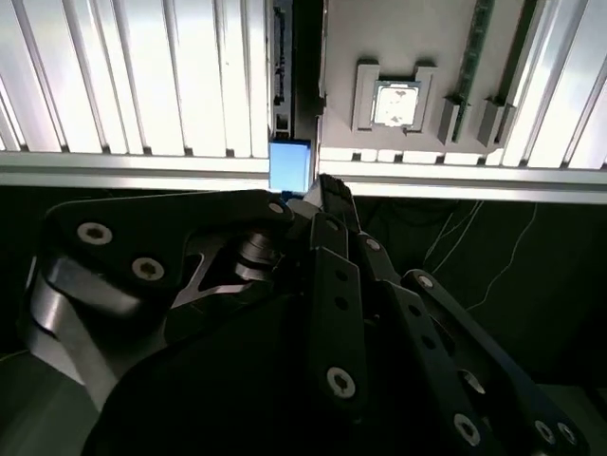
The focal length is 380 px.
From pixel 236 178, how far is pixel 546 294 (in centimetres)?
163.5

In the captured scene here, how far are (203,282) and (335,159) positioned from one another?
27.4cm

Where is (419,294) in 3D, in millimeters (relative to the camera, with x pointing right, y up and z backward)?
(36, -21, -116)

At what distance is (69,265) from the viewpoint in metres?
0.067

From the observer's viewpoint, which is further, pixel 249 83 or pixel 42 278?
pixel 249 83

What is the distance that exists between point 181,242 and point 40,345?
36 mm

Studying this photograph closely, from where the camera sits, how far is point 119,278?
67mm

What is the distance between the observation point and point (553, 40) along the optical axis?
0.299 m

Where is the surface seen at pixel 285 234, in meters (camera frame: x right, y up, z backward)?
(-0.005, -0.002, -0.117)

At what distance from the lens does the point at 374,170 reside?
36.3 centimetres

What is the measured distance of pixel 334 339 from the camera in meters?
0.073

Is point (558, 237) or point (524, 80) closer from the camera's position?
point (524, 80)

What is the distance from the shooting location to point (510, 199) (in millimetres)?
376

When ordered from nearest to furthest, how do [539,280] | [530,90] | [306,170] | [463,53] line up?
[306,170] → [463,53] → [530,90] → [539,280]

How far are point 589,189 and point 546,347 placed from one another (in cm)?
169.3

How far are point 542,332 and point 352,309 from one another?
195.5 cm

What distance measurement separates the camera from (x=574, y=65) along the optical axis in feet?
1.010

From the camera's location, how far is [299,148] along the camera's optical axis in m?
0.185

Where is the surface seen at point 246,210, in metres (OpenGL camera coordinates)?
(-0.016, 0.004, -0.107)

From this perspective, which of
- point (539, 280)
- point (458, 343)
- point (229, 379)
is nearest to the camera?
point (229, 379)

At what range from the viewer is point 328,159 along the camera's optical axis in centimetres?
35.8

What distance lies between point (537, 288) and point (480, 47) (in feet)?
5.118

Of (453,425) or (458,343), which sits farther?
(458,343)
